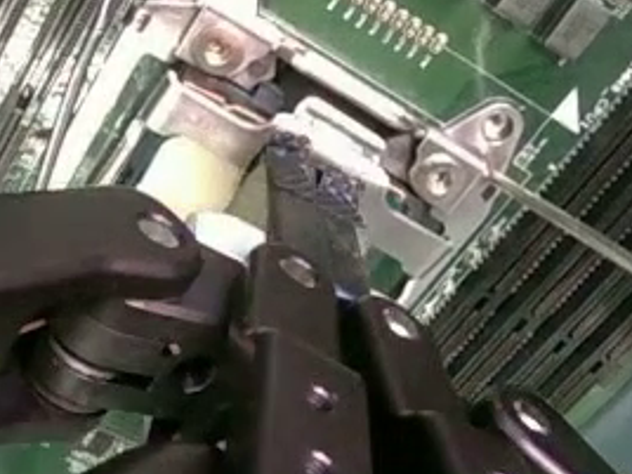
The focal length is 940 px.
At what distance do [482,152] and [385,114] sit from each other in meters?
0.02

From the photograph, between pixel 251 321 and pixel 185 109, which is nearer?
pixel 251 321

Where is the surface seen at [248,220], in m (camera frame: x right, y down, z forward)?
(-0.011, -0.003, 0.154)

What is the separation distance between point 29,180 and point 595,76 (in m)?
0.10

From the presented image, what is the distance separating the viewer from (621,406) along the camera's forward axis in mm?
206

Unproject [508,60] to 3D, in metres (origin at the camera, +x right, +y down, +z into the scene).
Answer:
(0.033, -0.031, 0.168)

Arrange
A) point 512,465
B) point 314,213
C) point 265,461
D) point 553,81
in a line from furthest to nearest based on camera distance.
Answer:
point 553,81
point 314,213
point 512,465
point 265,461

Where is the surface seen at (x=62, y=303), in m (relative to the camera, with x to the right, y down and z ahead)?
(-0.028, 0.007, 0.100)

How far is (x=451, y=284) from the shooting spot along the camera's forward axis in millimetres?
189

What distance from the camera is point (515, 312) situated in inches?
7.52

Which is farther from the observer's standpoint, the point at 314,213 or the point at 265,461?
the point at 314,213

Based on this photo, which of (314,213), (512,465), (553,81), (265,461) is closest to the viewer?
(265,461)

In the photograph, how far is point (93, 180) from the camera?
0.17m

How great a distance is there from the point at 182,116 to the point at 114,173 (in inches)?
0.78

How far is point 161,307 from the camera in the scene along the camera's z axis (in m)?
0.11

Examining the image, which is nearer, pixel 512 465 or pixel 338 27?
pixel 512 465

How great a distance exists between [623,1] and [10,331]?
0.12 metres

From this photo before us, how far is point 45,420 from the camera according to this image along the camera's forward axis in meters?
0.10

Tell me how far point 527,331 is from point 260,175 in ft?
0.23

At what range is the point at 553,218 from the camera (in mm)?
175

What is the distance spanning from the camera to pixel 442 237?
0.17 m

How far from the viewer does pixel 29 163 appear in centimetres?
16.7

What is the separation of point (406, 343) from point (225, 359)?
29mm
